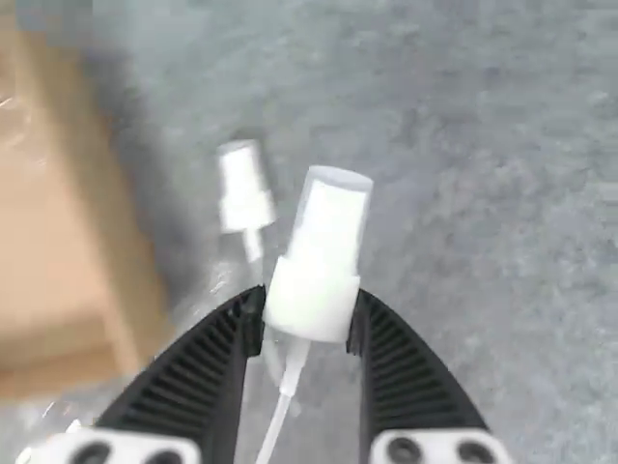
the spot at pixel (372,291) camera range:
231 mm
camera depth of the spot at pixel (449,51):
213 mm
estimated depth of the spot at pixel (48,262):
233 mm
